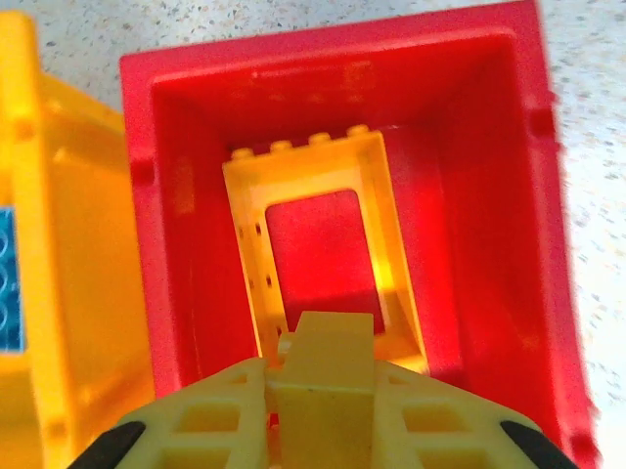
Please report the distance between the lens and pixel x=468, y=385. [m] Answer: It's about 0.172 m away.
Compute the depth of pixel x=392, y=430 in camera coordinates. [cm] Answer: About 6.0 cm from the camera.
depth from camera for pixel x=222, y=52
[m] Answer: Somewhere near 0.107 m.
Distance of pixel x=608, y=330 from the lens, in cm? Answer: I'd estimate 17.9 cm.
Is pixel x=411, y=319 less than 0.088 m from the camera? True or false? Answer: false
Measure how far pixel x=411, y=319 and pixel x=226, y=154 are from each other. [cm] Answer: Roughly 10.6 cm.
